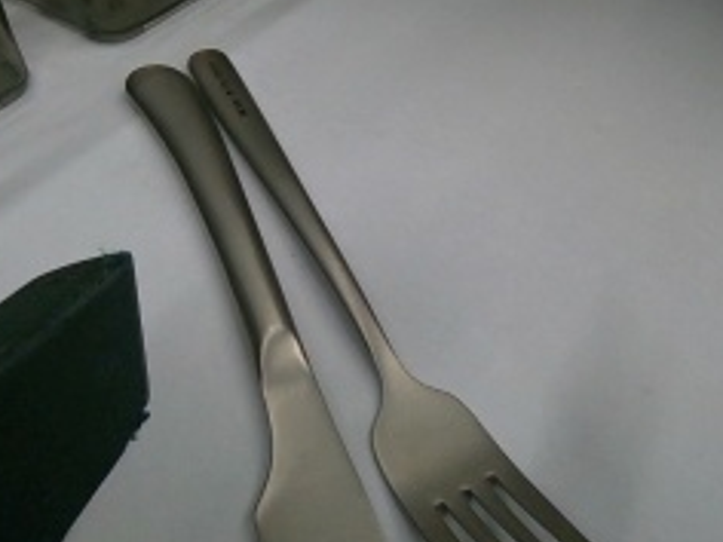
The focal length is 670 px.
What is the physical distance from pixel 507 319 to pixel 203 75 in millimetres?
119

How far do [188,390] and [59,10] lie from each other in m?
0.146

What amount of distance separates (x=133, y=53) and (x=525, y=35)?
134mm

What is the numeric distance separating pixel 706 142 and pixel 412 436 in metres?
0.138

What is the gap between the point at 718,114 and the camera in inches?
8.20

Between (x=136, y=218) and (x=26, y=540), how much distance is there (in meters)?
0.118

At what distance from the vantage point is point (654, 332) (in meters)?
0.156

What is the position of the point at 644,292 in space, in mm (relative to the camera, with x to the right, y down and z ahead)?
(72, 5, 163)

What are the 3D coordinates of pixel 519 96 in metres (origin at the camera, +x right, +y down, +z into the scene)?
(0.051, -0.057, 0.209)

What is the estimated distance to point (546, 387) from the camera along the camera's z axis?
146 millimetres

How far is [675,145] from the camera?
19.8 centimetres

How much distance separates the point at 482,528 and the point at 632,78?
163 millimetres

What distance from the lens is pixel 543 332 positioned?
15.5 centimetres

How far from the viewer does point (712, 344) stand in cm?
15.5

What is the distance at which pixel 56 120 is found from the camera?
193 mm

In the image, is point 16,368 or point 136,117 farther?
point 136,117

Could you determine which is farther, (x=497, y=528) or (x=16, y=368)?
(x=497, y=528)

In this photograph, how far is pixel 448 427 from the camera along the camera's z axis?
5.46 inches

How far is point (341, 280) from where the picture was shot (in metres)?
0.159

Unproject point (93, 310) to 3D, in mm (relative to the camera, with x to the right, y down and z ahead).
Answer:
(-28, 4, 71)

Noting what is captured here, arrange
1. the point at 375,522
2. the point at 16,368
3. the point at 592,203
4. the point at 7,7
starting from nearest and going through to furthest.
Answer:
the point at 16,368 → the point at 375,522 → the point at 592,203 → the point at 7,7

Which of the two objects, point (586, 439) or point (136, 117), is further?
point (136, 117)

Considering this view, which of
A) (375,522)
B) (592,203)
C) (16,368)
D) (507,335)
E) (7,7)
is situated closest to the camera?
(16,368)
